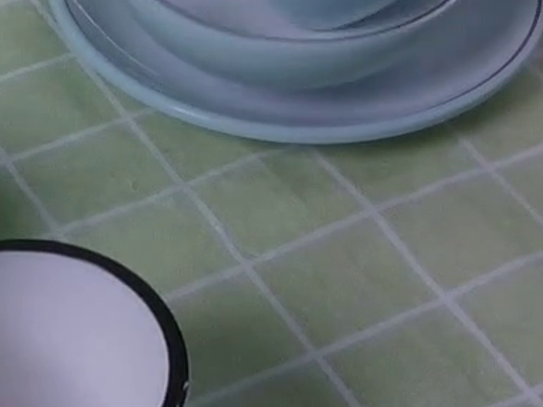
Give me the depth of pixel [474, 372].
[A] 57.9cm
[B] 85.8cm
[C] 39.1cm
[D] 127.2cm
[C]
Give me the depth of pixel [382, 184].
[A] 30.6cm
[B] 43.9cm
[B]
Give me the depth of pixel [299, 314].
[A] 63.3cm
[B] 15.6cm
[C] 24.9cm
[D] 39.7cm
[D]
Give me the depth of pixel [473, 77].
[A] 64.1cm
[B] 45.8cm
[B]
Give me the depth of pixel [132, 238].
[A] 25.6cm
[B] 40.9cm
[B]
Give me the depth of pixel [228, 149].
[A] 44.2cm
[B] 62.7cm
[A]
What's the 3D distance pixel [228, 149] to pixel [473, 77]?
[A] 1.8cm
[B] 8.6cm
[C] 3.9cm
[B]
